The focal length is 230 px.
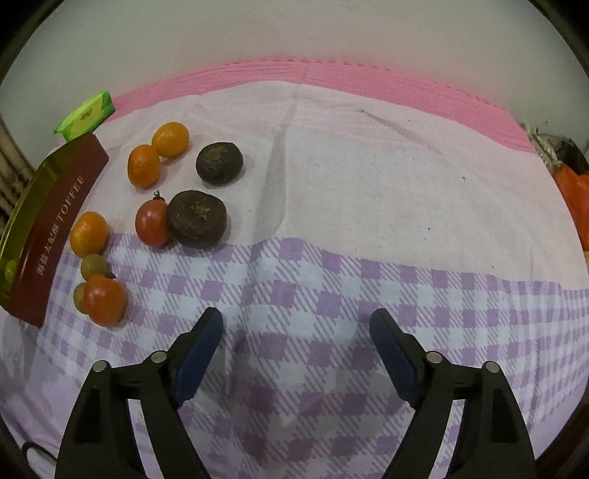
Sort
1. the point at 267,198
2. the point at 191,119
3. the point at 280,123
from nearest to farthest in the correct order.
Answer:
the point at 267,198 < the point at 280,123 < the point at 191,119

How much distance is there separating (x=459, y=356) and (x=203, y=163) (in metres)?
0.222

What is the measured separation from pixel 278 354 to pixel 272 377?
1.2cm

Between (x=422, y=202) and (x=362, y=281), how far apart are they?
0.281 ft

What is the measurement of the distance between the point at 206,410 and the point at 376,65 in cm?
51.3

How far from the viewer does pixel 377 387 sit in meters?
0.100

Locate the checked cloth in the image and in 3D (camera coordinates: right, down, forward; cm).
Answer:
(331,295), at (2.0, 2.4, 11.9)

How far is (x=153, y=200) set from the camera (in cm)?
12.7

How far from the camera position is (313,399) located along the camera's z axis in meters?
0.097

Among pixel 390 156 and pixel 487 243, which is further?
pixel 390 156

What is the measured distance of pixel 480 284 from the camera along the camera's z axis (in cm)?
12.3

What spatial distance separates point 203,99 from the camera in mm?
246

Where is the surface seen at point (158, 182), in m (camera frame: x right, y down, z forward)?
(-0.125, -0.062, 0.172)

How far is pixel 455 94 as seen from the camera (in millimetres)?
268

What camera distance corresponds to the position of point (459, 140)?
0.672 feet

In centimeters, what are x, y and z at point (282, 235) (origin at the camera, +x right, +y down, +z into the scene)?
(-0.7, -0.8, 12.7)

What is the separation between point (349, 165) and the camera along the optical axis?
0.169m

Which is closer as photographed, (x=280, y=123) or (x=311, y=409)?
(x=311, y=409)

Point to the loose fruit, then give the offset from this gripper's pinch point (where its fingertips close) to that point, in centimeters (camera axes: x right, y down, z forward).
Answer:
[195,217], offset (-5.9, -5.5, -0.7)
